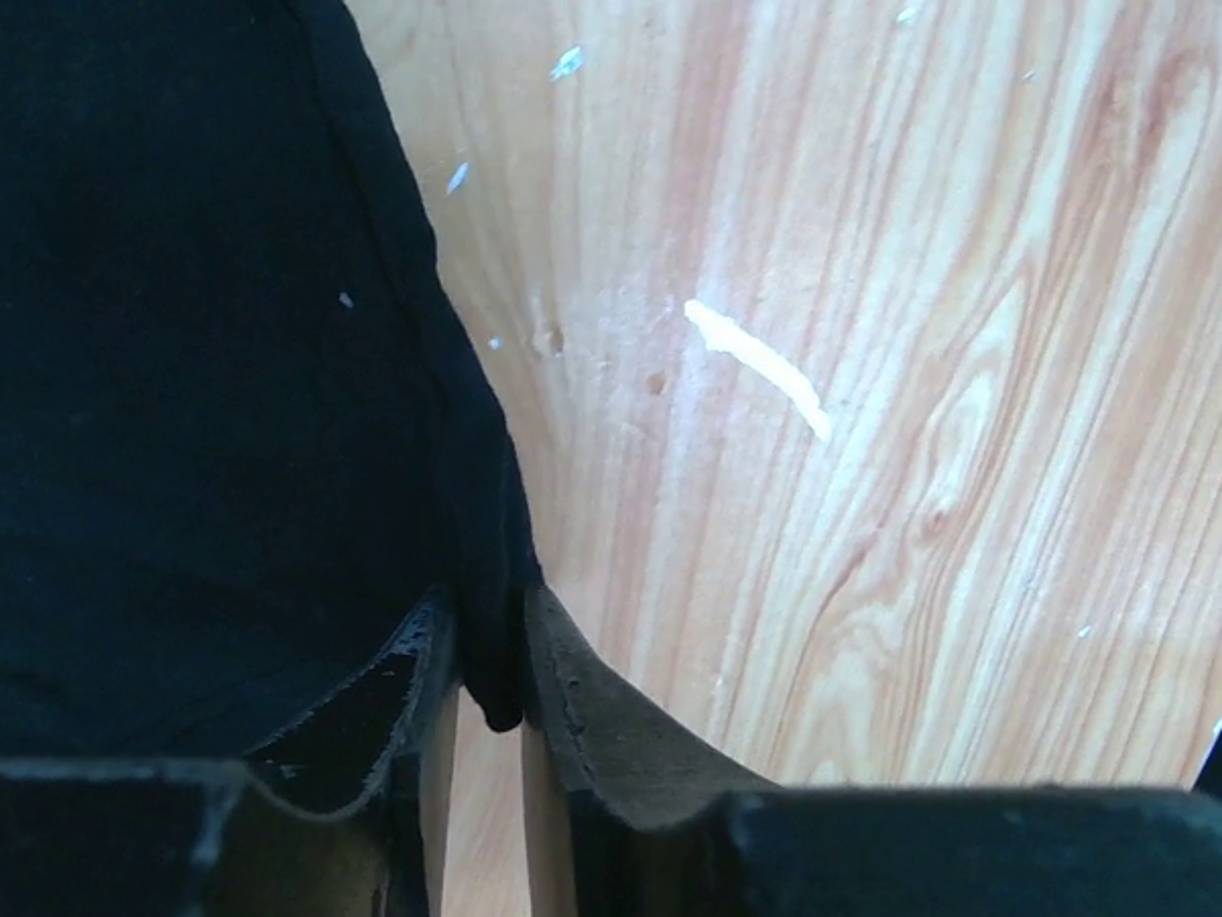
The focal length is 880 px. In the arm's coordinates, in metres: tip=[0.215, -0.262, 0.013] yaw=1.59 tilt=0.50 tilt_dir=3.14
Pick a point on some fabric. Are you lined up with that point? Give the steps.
Fabric: at (68, 446)
Going straight down, the gripper lands at: (491, 589)
Error right in the picture ≈ -0.066 m
Error up in the picture ≈ 0.027 m
Picture right, in the arm's axes = (cos(yaw), sin(yaw)) = (cos(1.59), sin(1.59)) = (-0.019, 1.000)
Picture up, in the arm's axes = (-sin(yaw), cos(yaw)) = (-1.000, -0.019)
Move = error right × picture right + error up × picture up = -0.066 × (-0.019, 1.000) + 0.027 × (-1.000, -0.019) = (-0.026, -0.067) m
Goal = tip + move = (0.215, -0.262) + (-0.026, -0.067) = (0.189, -0.329) m
Distance to move = √((-0.026)² + (-0.067)²) = 0.072 m
Lined up (within 0.02 m)? 0.072 ≥ 0.02, so no
